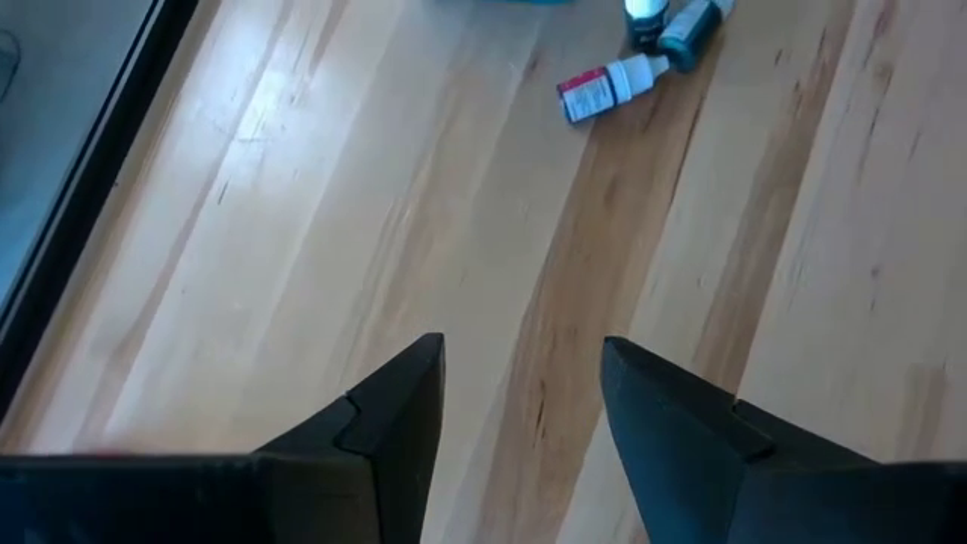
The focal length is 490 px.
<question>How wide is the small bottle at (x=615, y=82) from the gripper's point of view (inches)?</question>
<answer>0.6 inches.</answer>
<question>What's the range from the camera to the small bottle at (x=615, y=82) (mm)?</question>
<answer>208 millimeters.</answer>
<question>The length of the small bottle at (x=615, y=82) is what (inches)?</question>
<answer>1.9 inches.</answer>
